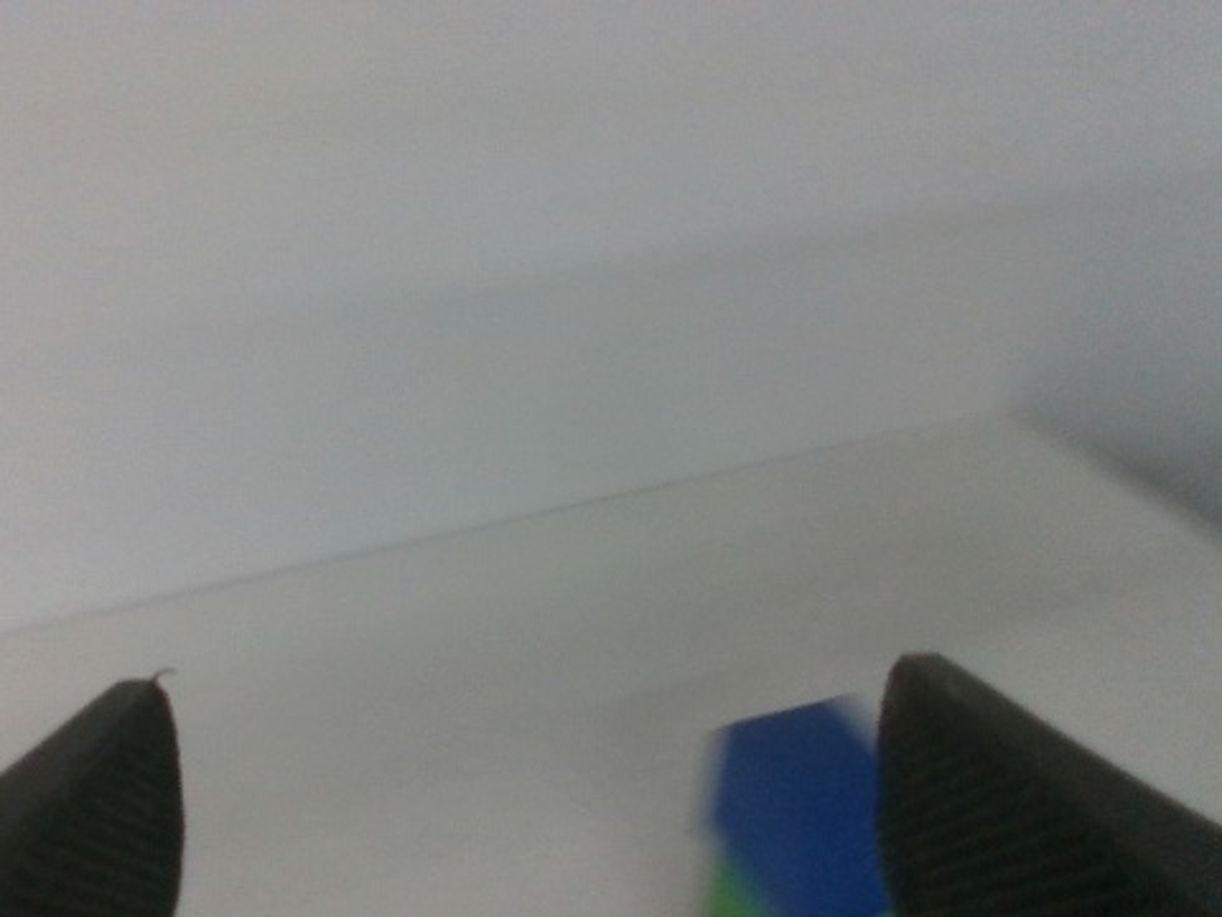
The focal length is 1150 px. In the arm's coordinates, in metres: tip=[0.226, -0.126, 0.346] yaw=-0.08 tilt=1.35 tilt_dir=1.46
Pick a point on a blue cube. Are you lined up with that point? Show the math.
Blue cube: at (795, 801)
Spot straight below the gripper: below the picture
Offset right in the picture ≈ 0.110 m
Offset up in the picture ≈ 0.156 m
Picture right, in the arm's axes = (cos(yaw), sin(yaw)) = (cos(-0.08), sin(-0.08)) = (0.997, -0.080)
Picture up, in the arm's axes = (-sin(yaw), cos(yaw)) = (0.080, 0.997)
Move = offset right × picture right + offset up × picture up = 0.110 × (0.997, -0.080) + 0.156 × (0.080, 0.997) = (0.122, 0.147) m
New position = tip + move = (0.226, -0.126) + (0.122, 0.147) = (0.348, 0.021) m
Distance to move = √(0.122² + 0.147²) = 0.191 m
Lined up (within 0.02 m)? 0.191 ≥ 0.02, so no
